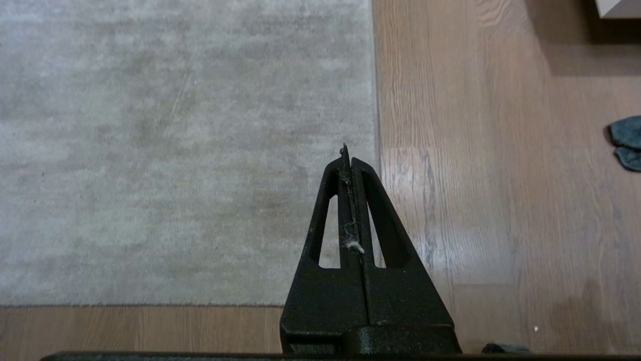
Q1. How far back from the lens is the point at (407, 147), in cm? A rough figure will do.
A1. 72 cm

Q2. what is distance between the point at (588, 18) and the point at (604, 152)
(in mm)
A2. 359 mm

